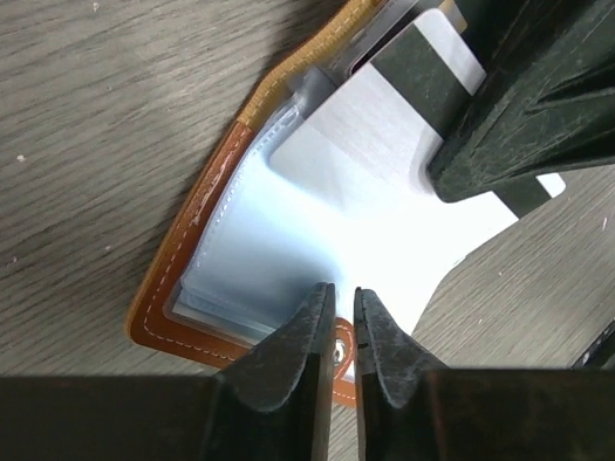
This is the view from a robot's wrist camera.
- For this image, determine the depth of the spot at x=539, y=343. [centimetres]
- 27.2 centimetres
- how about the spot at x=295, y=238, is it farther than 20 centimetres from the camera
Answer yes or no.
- No
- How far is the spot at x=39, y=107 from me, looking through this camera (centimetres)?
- 10.2 centimetres
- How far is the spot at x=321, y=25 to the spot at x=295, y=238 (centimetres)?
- 5.6 centimetres
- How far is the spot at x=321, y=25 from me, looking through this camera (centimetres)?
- 13.0 centimetres
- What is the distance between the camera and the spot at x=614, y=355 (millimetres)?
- 327 millimetres
